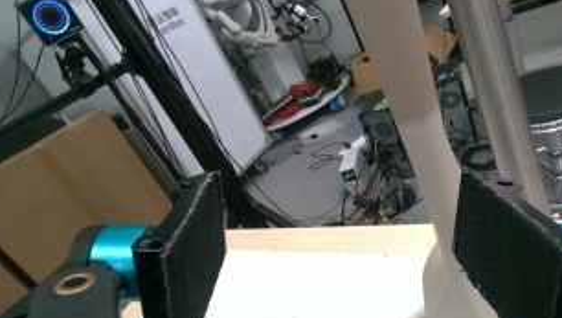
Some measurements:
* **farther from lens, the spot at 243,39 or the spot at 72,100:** The spot at 243,39
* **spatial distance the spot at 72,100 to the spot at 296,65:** 2.17 meters
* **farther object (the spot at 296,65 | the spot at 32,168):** The spot at 296,65
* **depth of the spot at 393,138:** 1.72 meters
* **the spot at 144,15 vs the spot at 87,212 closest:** The spot at 144,15
